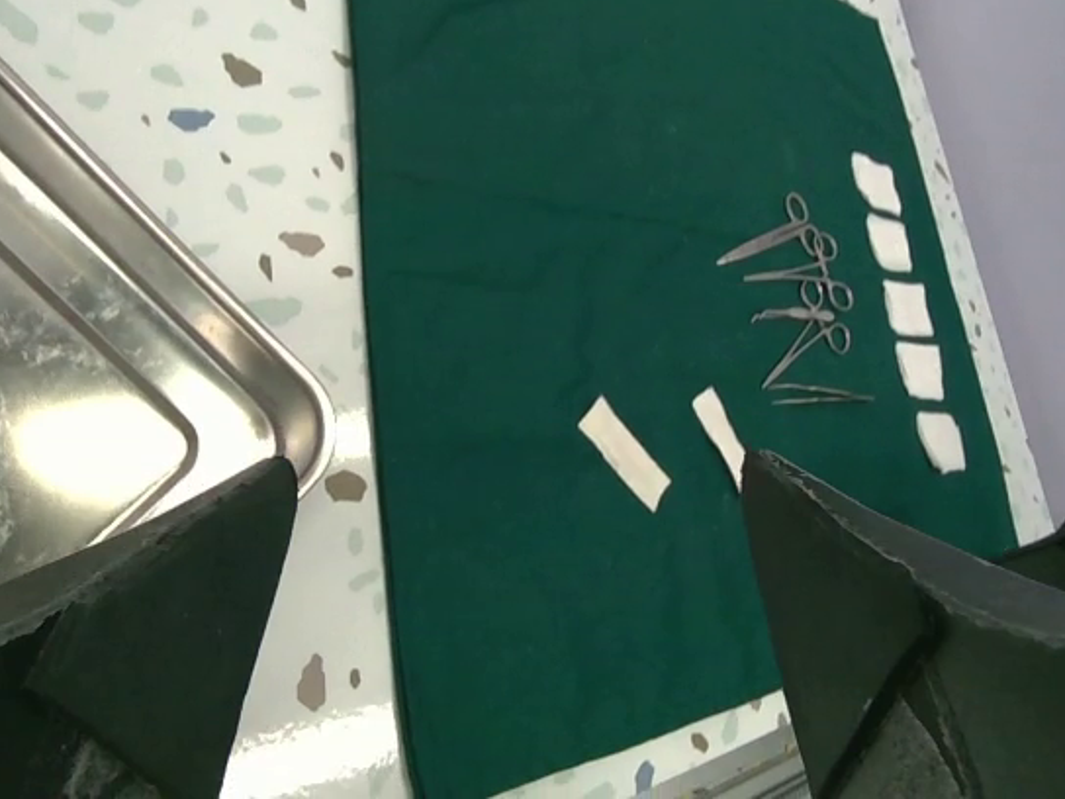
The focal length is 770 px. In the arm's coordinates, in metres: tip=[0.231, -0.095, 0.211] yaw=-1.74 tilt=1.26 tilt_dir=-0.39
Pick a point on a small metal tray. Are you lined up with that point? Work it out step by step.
Small metal tray: at (102, 382)
Going straight down, the gripper lands at: (243, 539)
Gap right in the picture ≈ -0.059 m
Gap up in the picture ≈ 0.055 m
Picture right, in the arm's axes = (cos(yaw), sin(yaw)) = (cos(-1.74), sin(-1.74)) = (-0.168, -0.986)
Picture up, in the arm's axes = (-sin(yaw), cos(yaw)) = (0.986, -0.168)
Move = gap right · picture right + gap up · picture up = -0.059 · (-0.168, -0.986) + 0.055 · (0.986, -0.168) = (0.064, 0.049) m
Goal = tip + move = (0.231, -0.095) + (0.064, 0.049) = (0.295, -0.046) m
Distance to move = √(0.064² + 0.049²) = 0.081 m
Lined up (within 0.02 m)? 0.081 ≥ 0.02, so no
